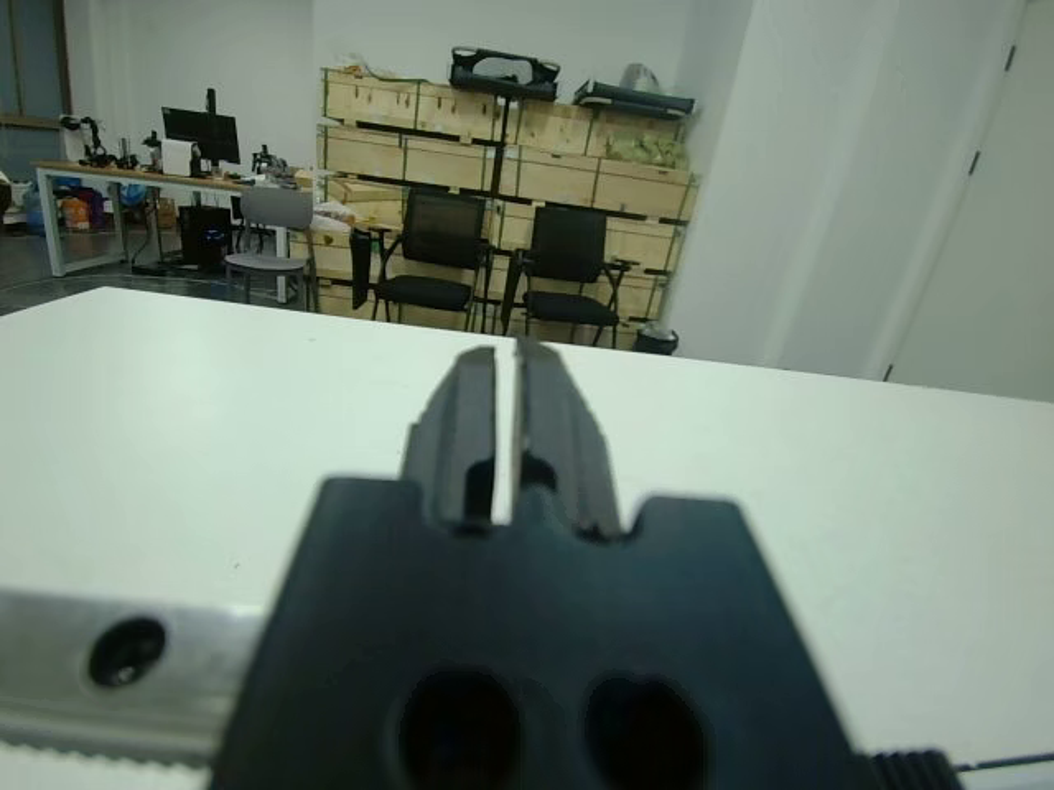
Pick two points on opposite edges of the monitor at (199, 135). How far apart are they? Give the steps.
Physical size ≈ 46.3 cm
Edge pixels: (165, 133), (237, 139)
Size in pixels = √((237 − 165)² + (139 − 133)²) = 72 px
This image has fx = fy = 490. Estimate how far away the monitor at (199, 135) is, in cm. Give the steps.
Depth = focal length × physical size / size in pixels = 490 × 46.3 / 72 = 315.1 cm
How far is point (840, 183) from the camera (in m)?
2.49
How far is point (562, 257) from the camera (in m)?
2.66
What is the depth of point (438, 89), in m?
2.66
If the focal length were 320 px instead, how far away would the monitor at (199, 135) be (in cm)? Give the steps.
Depth = focal length × physical size / size in pixels = 320 × 46.3 / 72 = 205.8 cm
